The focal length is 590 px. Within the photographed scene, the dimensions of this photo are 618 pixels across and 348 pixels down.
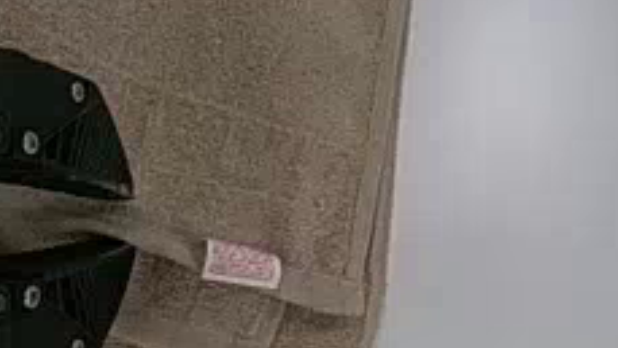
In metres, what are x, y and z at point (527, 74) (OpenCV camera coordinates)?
(0.123, -0.056, 0.330)

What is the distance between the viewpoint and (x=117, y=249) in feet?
0.608

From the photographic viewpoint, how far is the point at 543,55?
339 mm

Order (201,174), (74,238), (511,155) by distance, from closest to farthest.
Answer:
1. (74,238)
2. (201,174)
3. (511,155)

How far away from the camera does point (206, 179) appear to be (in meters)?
0.232

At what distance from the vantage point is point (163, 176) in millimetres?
225

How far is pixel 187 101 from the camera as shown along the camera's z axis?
0.774ft

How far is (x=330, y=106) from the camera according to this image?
26.2 centimetres

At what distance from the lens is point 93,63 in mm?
225

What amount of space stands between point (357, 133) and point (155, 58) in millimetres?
91

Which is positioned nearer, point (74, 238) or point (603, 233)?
point (74, 238)

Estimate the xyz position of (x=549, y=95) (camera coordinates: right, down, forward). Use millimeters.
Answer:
(137, -44, 331)

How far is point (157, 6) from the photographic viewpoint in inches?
9.43

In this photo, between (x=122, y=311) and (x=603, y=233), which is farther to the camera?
(x=603, y=233)

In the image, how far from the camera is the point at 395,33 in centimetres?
28.6

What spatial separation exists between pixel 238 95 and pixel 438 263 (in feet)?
0.391

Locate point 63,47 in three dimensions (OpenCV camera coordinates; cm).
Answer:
(-9.0, -4.6, 22.3)

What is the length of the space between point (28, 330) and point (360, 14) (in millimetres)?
198

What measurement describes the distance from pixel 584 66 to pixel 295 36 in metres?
0.192

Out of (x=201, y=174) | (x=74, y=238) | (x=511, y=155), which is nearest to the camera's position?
(x=74, y=238)

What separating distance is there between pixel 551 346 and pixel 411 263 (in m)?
0.088

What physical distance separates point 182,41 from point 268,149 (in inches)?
2.15

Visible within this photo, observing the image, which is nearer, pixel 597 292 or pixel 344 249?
pixel 344 249
